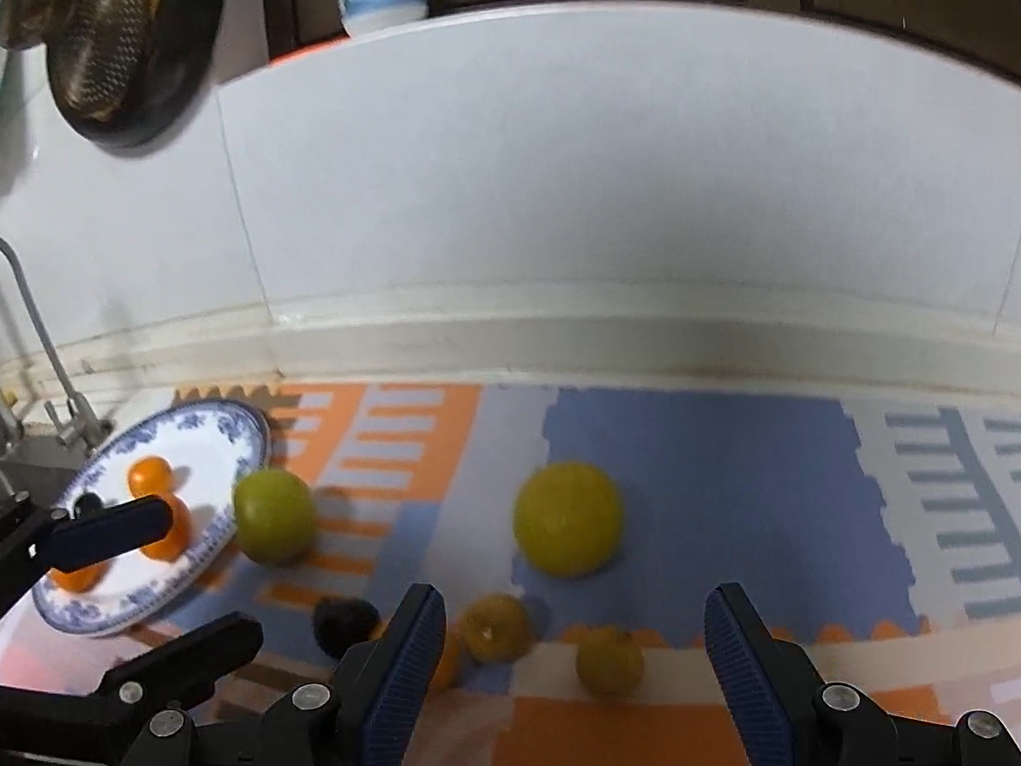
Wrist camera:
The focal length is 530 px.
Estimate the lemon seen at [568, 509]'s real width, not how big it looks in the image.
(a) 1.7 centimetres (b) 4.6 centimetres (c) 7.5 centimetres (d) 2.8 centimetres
b
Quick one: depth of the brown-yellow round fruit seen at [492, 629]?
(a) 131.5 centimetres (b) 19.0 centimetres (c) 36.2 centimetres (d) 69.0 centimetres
b
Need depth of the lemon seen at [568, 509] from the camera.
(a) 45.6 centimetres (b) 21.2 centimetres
b
